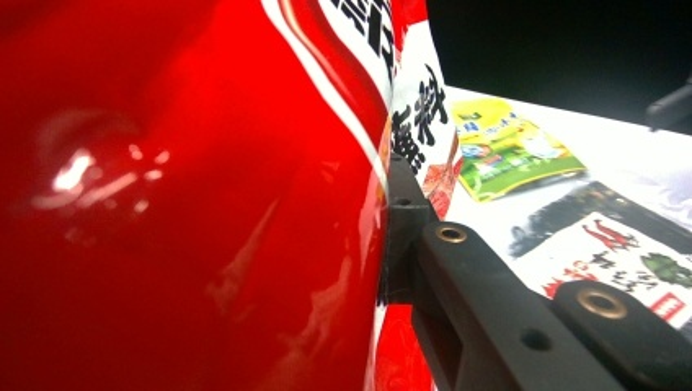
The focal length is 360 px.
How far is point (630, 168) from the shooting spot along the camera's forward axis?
1.362 ft

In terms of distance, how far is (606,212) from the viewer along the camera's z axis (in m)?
0.334

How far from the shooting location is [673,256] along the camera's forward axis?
28.4cm

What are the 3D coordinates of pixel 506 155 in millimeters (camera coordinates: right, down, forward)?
(189, -47, 416)

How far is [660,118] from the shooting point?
0.313 metres

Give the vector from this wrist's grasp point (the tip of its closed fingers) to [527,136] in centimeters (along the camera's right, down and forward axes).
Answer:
(21.8, -6.9, 32.5)

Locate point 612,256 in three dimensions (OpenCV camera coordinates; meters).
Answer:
(0.220, 0.050, 0.290)

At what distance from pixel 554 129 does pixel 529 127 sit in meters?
0.079

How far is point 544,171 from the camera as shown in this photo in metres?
0.390

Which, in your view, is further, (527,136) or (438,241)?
(527,136)

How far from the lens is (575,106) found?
603 mm

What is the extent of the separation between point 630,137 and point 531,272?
0.314m

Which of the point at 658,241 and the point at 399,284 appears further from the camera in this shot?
the point at 658,241

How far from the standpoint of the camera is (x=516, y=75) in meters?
0.654

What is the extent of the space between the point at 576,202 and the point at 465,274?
0.357 metres

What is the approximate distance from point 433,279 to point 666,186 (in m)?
0.457

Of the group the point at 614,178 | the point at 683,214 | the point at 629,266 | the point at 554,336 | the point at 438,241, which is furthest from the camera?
the point at 614,178

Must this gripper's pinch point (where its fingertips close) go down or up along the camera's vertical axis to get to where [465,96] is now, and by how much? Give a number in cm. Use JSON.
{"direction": "up", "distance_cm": 15.5}

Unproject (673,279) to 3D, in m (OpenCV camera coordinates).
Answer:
(0.253, 0.065, 0.272)

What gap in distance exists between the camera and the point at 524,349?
1.92 inches

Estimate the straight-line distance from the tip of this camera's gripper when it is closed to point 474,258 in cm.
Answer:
4.7

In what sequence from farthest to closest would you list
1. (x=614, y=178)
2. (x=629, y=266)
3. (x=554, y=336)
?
(x=614, y=178)
(x=629, y=266)
(x=554, y=336)

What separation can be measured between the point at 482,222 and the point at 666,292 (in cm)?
15.1

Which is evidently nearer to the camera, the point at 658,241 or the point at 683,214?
the point at 658,241

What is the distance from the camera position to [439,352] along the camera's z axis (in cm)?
7.2

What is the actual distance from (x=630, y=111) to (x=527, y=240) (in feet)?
1.313

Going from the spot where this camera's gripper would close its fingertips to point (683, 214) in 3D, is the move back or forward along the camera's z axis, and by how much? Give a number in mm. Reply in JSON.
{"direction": "forward", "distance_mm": 230}
